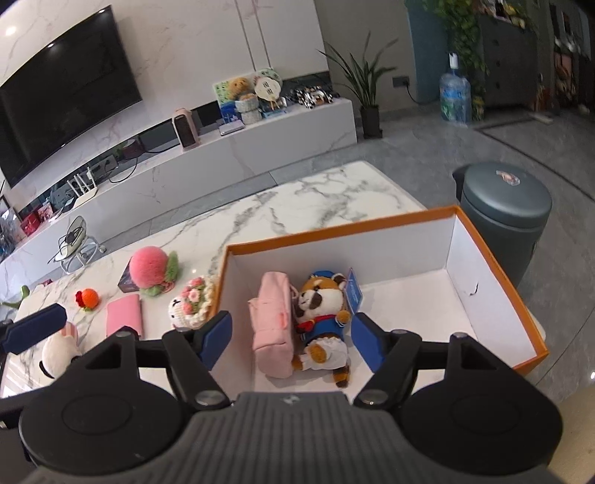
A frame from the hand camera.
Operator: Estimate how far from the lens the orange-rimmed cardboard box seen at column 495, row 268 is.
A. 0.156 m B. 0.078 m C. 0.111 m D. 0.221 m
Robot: D
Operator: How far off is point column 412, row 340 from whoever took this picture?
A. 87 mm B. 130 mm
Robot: A
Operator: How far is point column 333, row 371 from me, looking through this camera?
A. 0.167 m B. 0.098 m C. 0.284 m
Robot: C
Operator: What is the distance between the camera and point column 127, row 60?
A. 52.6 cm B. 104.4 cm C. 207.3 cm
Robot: B
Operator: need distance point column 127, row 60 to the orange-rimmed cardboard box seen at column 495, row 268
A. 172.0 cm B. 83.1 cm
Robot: A
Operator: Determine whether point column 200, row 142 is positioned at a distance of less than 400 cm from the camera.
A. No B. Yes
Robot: B
